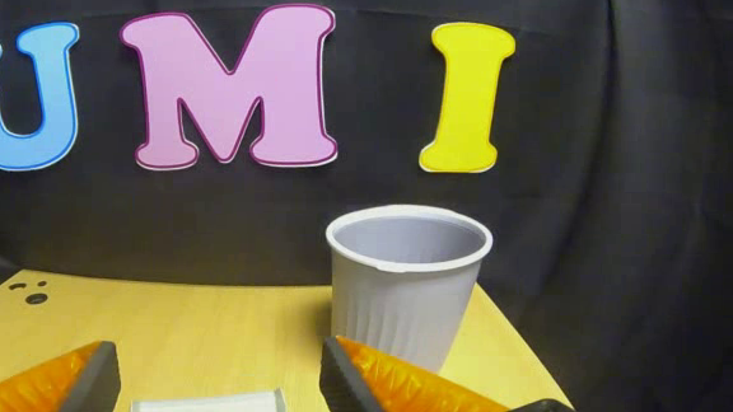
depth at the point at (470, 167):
0.781 m.
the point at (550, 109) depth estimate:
0.762 m.
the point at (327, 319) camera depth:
0.750 m.
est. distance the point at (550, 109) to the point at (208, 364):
0.821 m.
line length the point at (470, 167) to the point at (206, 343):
0.604 m.
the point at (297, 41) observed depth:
0.617 m.
